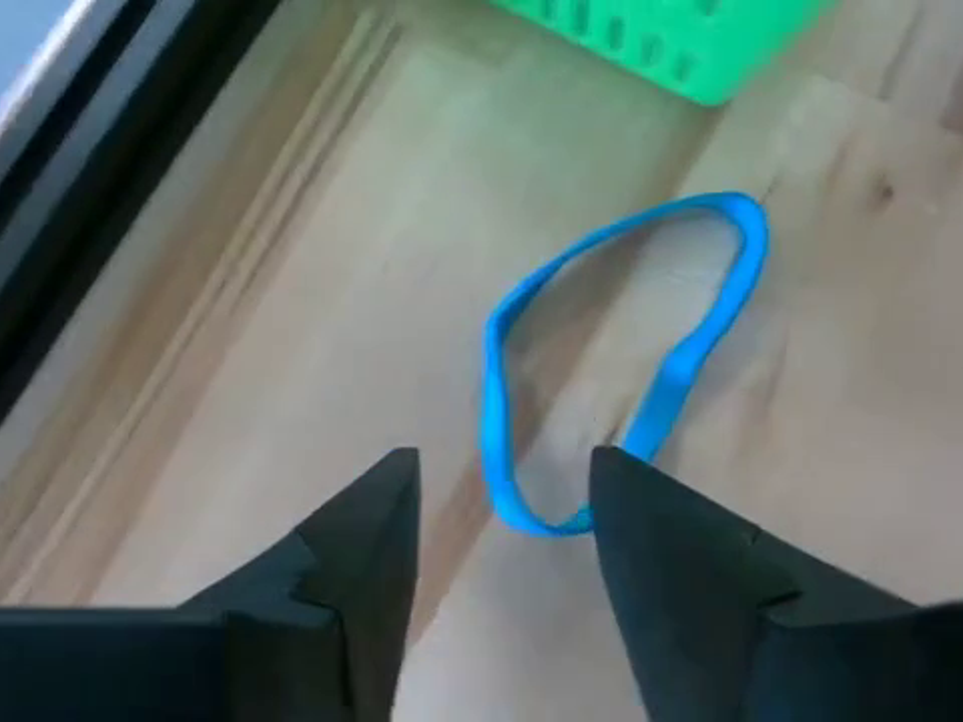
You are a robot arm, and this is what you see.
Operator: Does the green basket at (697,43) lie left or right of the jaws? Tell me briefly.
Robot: Pretty sure it's right.
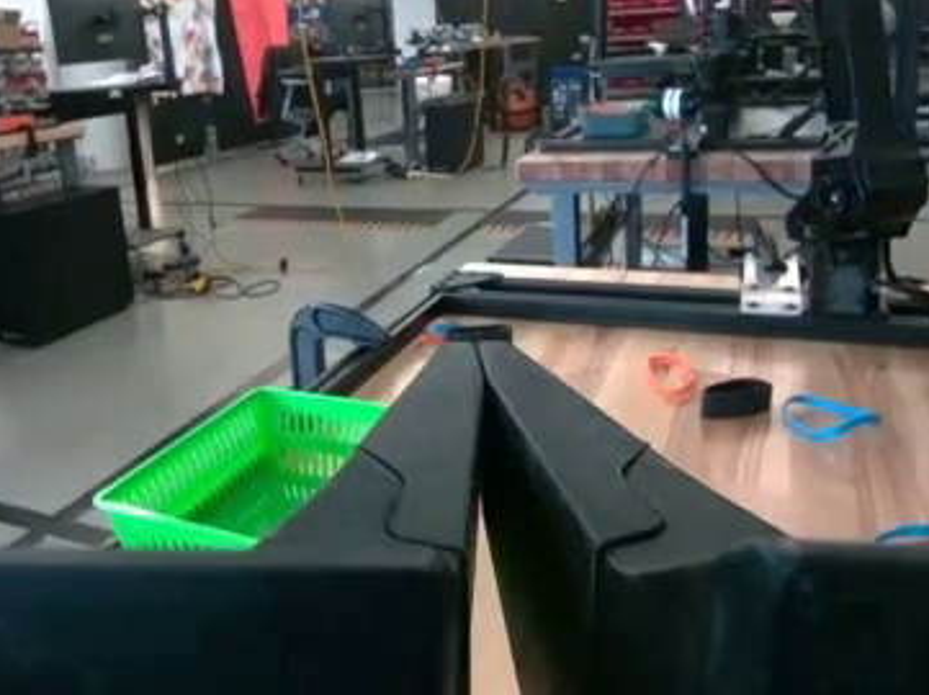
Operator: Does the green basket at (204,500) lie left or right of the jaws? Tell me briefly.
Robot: Pretty sure it's left.
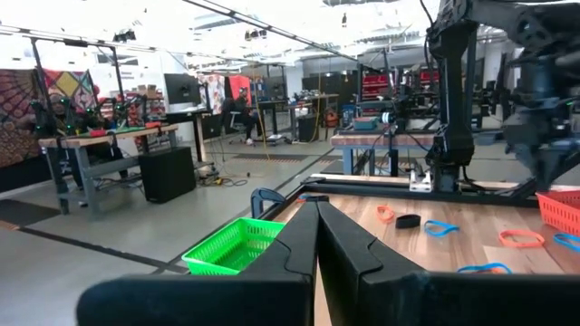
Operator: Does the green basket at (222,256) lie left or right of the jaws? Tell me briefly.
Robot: Pretty sure it's left.
